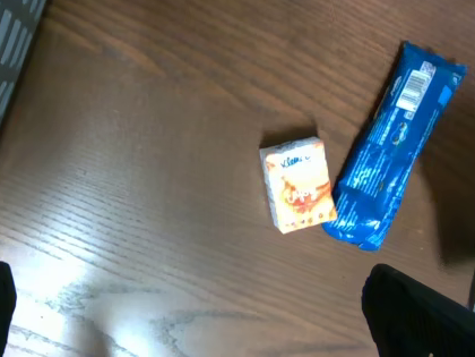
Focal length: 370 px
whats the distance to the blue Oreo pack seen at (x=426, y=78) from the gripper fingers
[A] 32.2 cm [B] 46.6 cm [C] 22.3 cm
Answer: [A]
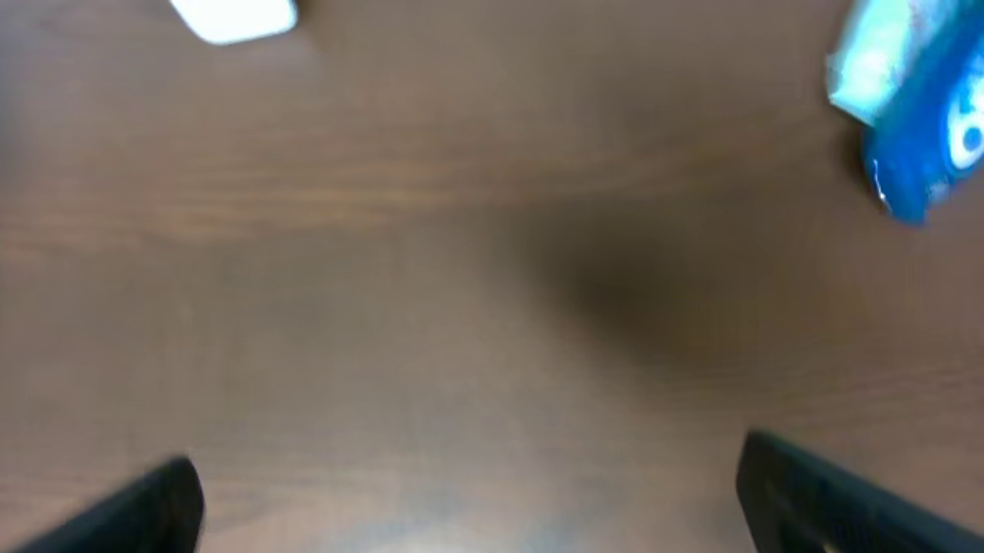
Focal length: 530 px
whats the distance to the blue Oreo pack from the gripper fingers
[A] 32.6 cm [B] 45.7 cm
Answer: [A]
